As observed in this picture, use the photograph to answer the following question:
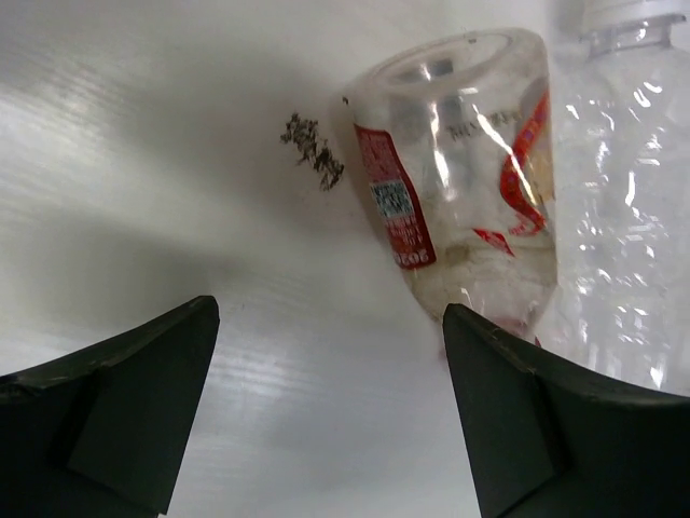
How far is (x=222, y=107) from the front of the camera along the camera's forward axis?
13.9 cm

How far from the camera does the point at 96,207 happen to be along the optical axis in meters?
0.133

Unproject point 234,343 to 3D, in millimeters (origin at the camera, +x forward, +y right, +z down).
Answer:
(165, -43, 31)

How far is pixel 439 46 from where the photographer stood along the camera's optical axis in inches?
6.09

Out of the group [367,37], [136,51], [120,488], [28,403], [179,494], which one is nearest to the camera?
[28,403]

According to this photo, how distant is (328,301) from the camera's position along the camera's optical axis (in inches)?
6.89

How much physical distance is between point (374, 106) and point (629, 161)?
0.153 meters

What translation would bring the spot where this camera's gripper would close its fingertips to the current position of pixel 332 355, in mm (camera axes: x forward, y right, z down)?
(34, 1, 23)

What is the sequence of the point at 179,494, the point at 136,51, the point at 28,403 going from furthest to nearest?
the point at 179,494, the point at 136,51, the point at 28,403

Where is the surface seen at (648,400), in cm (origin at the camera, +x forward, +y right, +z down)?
(5.9, 4.3, 1.9)

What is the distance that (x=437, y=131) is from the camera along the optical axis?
0.494ft

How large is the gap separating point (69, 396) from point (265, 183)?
3.82 inches

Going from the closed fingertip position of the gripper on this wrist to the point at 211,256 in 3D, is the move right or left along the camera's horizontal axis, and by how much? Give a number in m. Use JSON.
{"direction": "left", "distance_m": 0.042}

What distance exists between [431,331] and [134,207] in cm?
13.7

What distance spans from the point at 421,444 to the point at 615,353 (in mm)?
131

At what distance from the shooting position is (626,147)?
0.213 meters

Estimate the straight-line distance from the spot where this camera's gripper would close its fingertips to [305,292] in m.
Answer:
0.023

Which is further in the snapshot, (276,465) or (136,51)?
(276,465)

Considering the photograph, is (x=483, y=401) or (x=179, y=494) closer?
(x=483, y=401)

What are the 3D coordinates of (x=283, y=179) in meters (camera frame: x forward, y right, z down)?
(0.154, -0.023, -0.030)

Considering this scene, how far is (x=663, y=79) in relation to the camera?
0.210m

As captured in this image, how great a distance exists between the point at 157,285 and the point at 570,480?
132 mm

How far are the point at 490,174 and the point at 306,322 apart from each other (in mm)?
92

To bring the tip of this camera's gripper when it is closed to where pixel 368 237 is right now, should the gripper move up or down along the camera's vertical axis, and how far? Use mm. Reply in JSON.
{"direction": "up", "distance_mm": 27}

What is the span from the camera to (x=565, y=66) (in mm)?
184

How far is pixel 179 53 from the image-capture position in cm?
13.0

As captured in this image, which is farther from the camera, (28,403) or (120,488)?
(120,488)
